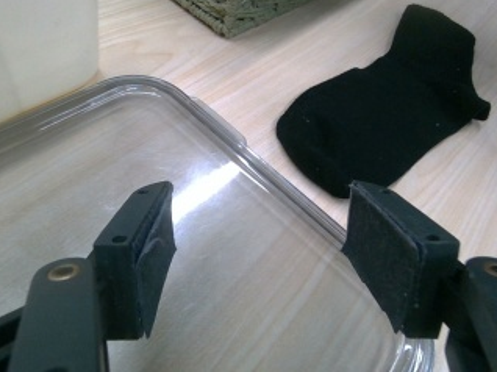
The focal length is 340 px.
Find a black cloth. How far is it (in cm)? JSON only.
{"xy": [360, 125], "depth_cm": 21.6}
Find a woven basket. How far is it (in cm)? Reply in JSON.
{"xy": [232, 14], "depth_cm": 22.7}
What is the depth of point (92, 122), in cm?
17.5
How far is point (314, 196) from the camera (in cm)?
18.4
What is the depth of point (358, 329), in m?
0.148
